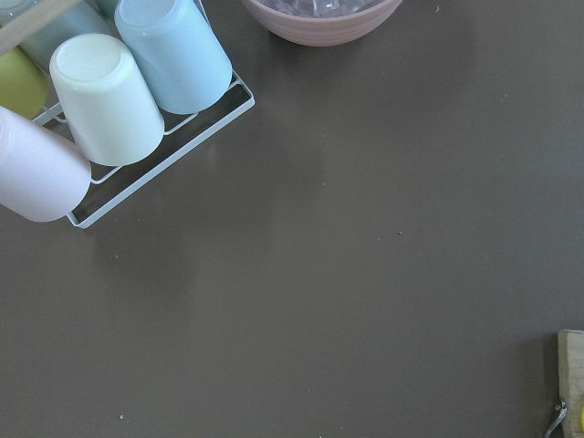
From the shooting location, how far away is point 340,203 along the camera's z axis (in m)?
0.428

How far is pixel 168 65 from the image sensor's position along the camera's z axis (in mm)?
323

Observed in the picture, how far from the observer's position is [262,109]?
0.453m

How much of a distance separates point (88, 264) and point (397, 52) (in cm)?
39.3

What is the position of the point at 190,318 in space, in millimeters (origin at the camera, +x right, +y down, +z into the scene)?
(-99, 95, 413)

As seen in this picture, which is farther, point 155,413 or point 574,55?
point 574,55

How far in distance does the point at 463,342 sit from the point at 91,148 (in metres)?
0.367

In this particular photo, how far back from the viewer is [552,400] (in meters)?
0.380

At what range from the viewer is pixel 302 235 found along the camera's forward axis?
42.3 centimetres

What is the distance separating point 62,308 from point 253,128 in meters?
0.266

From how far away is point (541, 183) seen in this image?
1.378 feet

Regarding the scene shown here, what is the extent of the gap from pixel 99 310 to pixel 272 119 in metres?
0.262

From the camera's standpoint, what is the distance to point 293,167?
43.8cm

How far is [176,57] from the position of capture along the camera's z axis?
1.049 feet

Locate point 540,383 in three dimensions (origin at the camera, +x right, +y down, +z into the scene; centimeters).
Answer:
(22.5, 14.7, 38.4)

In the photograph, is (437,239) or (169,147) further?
(169,147)

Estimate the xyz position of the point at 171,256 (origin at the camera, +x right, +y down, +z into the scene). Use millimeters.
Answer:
(-122, 36, 427)

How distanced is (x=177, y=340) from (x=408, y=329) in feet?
0.724

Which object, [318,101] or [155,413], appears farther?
[318,101]

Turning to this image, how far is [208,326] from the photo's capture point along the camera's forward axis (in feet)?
1.348
